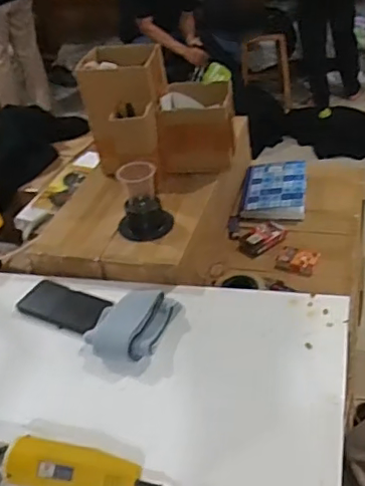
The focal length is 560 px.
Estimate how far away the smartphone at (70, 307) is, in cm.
99.4
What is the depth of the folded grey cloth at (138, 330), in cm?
93.1
